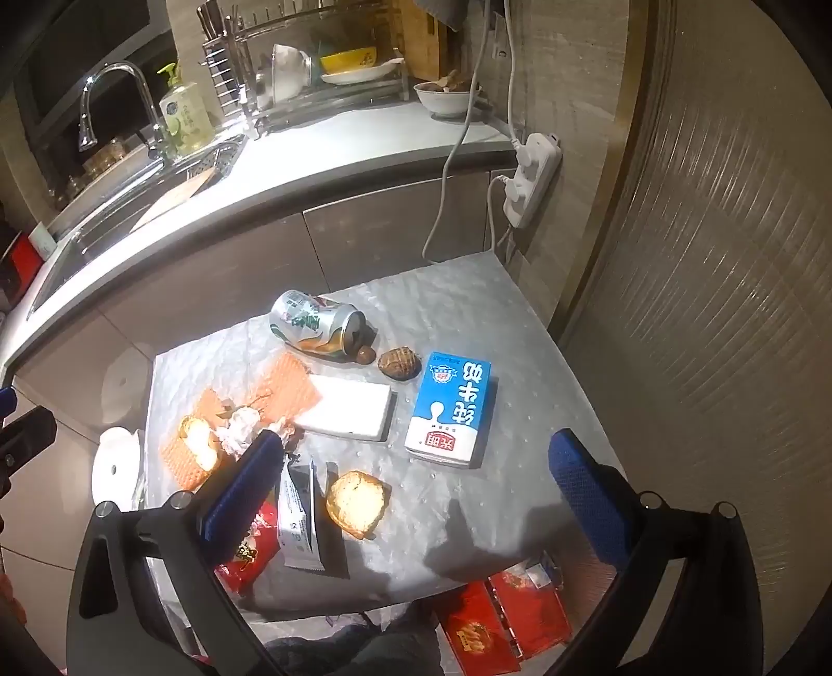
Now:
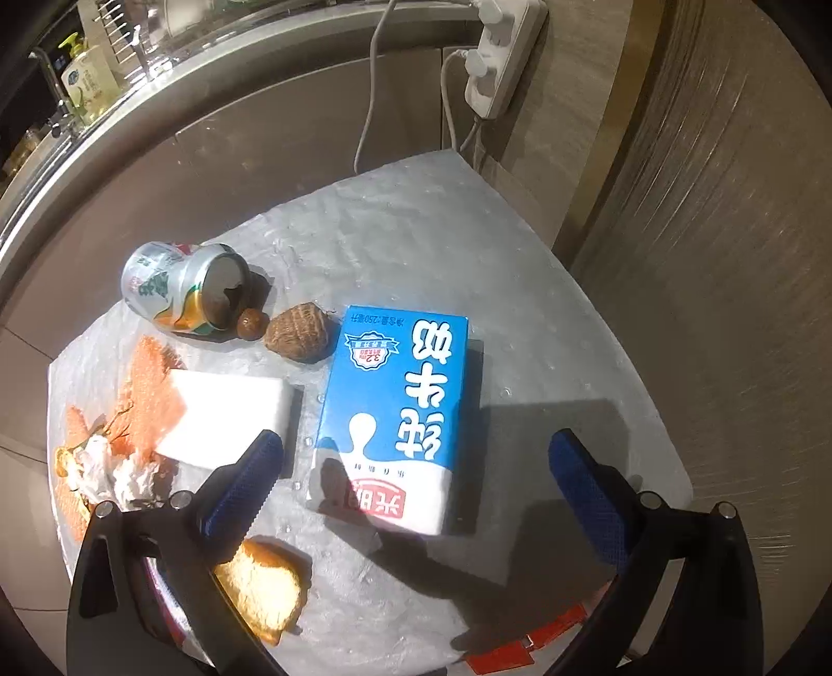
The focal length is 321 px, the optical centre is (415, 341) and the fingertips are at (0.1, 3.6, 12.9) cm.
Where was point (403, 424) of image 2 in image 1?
[456, 408]
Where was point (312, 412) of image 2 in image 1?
[402, 406]
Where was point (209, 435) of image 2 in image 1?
[339, 413]
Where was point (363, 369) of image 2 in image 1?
[438, 382]
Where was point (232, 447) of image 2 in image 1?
[357, 422]
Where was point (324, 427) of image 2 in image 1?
[418, 407]
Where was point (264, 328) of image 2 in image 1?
[373, 358]
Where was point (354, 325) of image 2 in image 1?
[434, 361]
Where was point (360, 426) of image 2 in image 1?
[436, 407]
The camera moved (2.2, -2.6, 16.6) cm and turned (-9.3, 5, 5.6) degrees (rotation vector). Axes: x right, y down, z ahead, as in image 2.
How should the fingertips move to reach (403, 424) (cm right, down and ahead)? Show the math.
In image 1: (456, 408)
Lens distortion: small
With the camera's turn undone = (456, 408) rotated by (9.3, -5, -5.6) degrees = (431, 352)
Disparity in y = 352 − 424 = -72 px
Pixels from centre = 352 − 341 = 11 px
Depth = (focal length × move down − pixels from centre × move ahead) ÷ disparity = (321 × (-2.6) − 11 × 16.6) ÷ (-72) = (-834.6 − 182.6) ÷ (-72) = -1017.2 ÷ (-72) = 14.1 cm
Right of the camera = (x − centre x) × depth ÷ focal length = (403 − 415) × 14.1 ÷ 321 = -0.5 cm
Down from the camera = (y − centre y) × depth ÷ focal length = (424 − 341) × 14.1 ÷ 321 = 3.6 cm
Offset = (right, down, depth) − fingertips = (-0.5, 3.6, 14.1) − (0.1, 3.6, 12.9) = (-0.6, 0.0, 1.2) cm
Would the fingertips close on that exact spot? maybe
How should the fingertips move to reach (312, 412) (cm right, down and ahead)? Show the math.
In image 1: (402, 406)
Lens distortion: too large to triangulate
Estimated depth ≈ 18.4 cm
Right of the camera ≈ -6.2 cm
Down from the camera ≈ 4.2 cm
Offset = (right, down, depth) − fingertips = (-6.2, 4.2, 18.4) − (0.1, 3.6, 12.9) = (-6.3, 0.6, 5.5) cm
Would the fingertips close on that exact spot? no
